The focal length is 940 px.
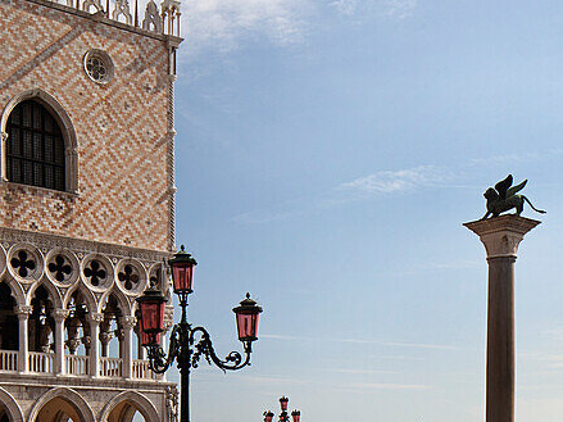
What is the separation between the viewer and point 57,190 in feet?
102

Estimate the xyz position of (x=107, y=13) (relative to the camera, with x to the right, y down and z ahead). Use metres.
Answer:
(-6.14, -6.90, 33.17)

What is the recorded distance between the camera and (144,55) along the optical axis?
33.8 metres

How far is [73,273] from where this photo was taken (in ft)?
101

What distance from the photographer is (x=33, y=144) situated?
30.8 m

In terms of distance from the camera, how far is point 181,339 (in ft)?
37.0

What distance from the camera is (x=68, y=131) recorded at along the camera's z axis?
31333 millimetres

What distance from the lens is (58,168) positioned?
3139 cm

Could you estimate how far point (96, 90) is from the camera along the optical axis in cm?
3223

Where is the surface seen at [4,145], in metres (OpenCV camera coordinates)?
(-8.85, -2.08, 29.72)

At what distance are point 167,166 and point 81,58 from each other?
4767mm

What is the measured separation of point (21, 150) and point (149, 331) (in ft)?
66.8

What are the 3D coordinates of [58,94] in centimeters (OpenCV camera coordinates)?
(-743, -387, 3118)

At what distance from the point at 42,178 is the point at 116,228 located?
302cm

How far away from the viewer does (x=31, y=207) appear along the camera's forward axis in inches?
1183

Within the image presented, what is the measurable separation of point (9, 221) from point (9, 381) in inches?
199
